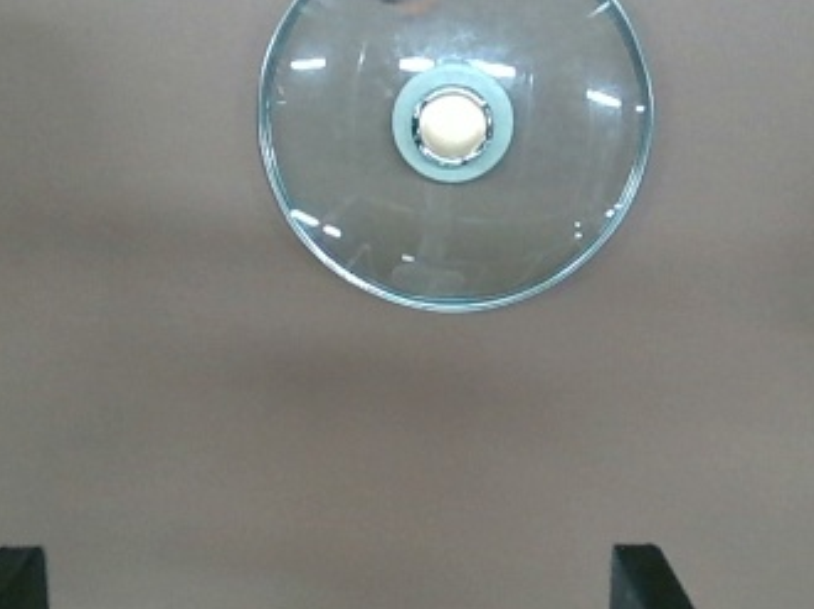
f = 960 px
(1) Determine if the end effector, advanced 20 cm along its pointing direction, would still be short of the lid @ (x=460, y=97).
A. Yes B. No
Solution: A.
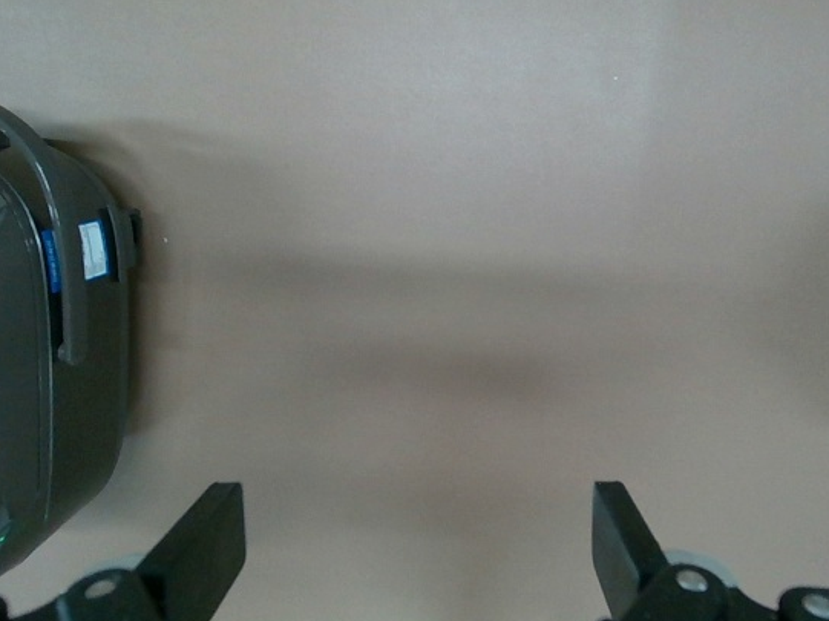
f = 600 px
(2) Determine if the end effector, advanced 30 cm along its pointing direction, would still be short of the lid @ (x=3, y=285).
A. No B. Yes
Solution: A.
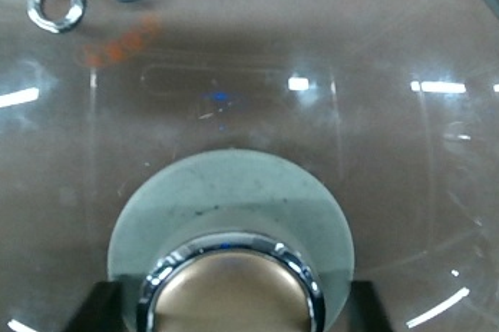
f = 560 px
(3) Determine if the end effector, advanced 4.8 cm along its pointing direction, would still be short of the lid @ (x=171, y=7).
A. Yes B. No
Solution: B.
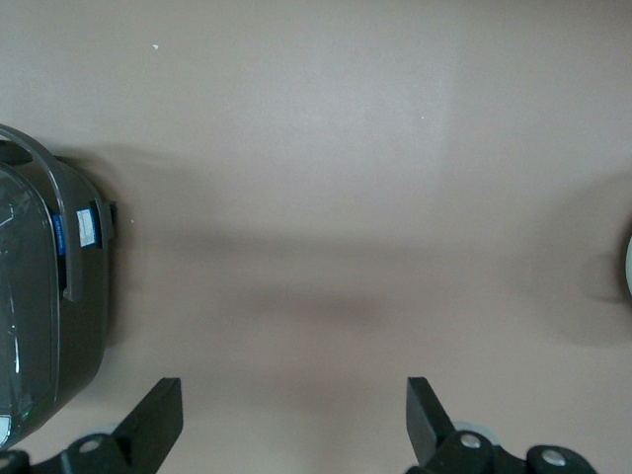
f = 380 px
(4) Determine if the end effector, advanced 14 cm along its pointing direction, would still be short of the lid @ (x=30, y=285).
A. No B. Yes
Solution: B.
